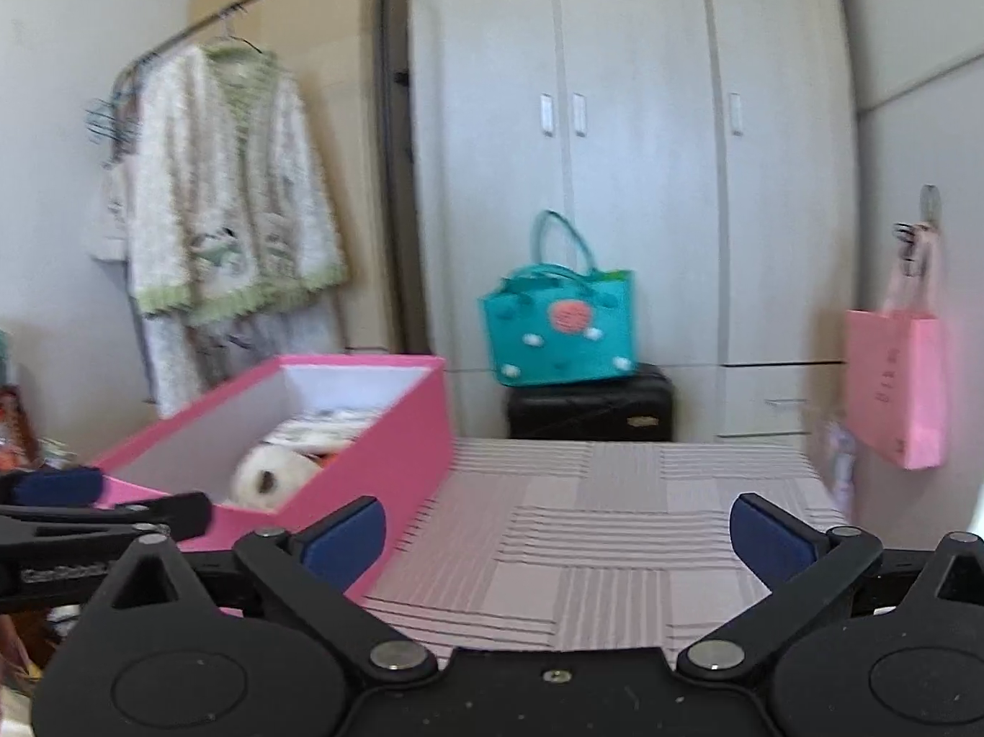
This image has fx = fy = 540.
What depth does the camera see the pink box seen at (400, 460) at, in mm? 388 millimeters
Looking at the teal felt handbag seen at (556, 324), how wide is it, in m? 0.291 meters
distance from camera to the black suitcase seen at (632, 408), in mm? 1029 millimeters
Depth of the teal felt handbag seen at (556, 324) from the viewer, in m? 1.012 meters
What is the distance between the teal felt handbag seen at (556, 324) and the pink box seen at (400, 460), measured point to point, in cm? 65.6 centimeters
